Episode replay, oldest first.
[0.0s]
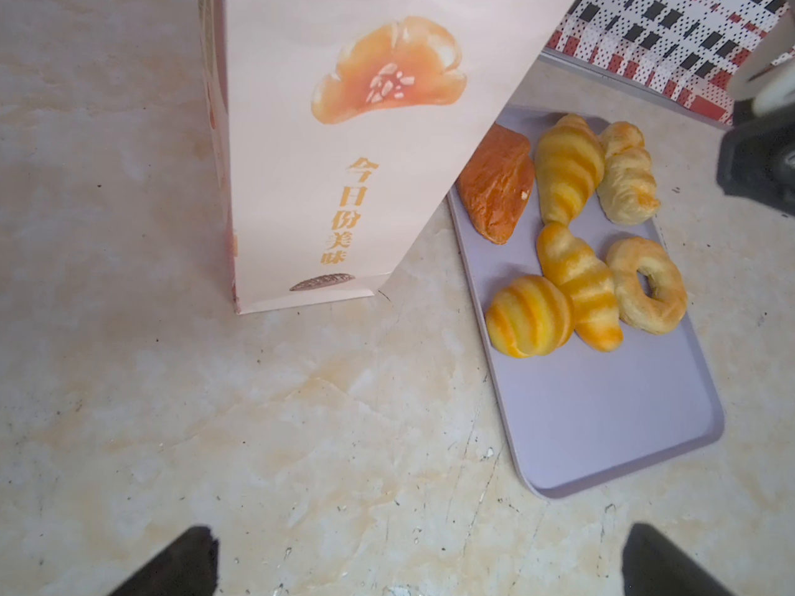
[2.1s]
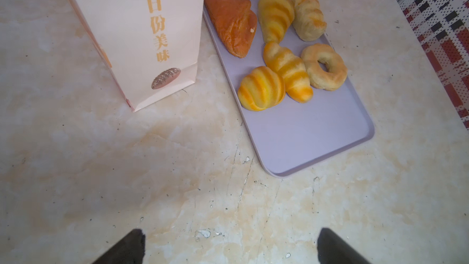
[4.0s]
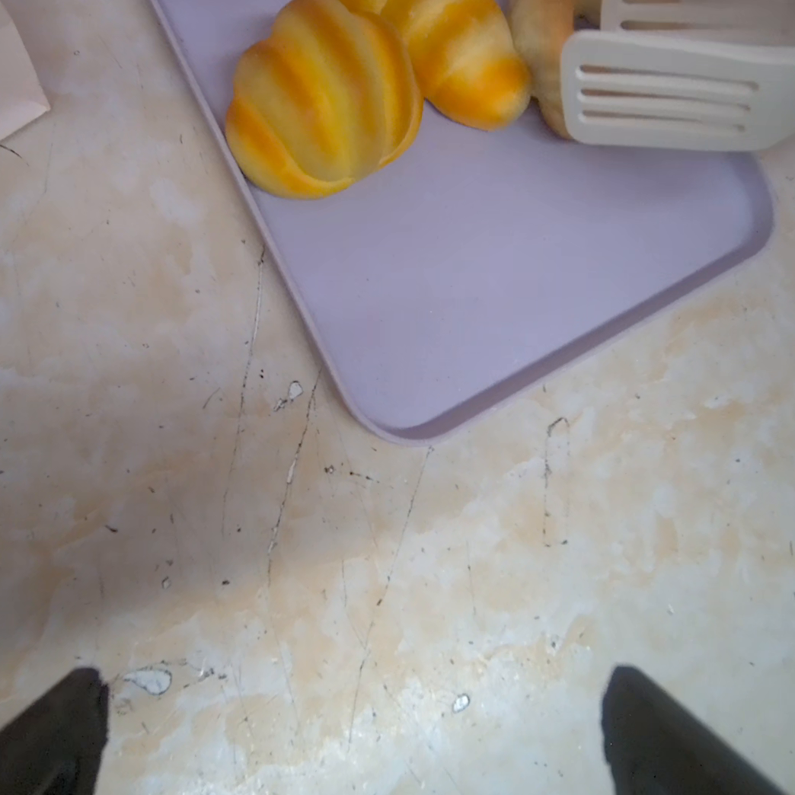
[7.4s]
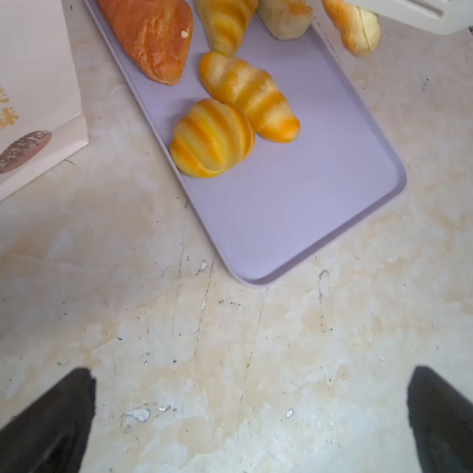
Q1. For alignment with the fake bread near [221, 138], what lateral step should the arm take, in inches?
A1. left by 0.9 inches

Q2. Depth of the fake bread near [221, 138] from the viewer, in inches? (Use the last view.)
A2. 11.8 inches

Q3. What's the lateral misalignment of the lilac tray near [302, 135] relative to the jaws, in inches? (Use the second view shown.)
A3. right by 5.4 inches

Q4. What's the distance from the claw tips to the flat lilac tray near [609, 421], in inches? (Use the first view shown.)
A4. 14.2 inches

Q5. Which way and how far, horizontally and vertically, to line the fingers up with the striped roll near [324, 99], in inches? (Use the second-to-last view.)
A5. left by 0.3 inches, then up by 3.9 inches

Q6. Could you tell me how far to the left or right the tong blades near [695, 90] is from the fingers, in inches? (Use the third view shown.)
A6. right by 5.2 inches

